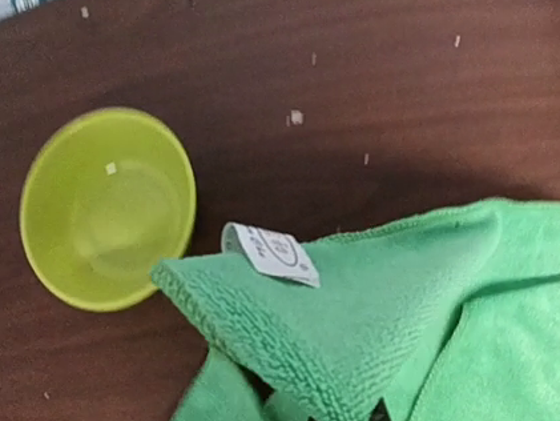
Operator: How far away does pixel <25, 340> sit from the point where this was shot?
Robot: Somewhere near 10.9 in.
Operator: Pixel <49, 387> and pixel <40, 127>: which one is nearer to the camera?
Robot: Pixel <49, 387>, I think.
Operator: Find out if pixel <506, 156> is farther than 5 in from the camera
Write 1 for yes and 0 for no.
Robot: 1
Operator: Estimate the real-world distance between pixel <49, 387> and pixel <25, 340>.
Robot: It's about 1.4 in.
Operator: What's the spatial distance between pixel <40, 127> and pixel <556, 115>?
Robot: I get 15.6 in.
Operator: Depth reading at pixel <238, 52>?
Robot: Maybe 12.4 in.
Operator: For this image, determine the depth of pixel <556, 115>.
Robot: Around 11.1 in.
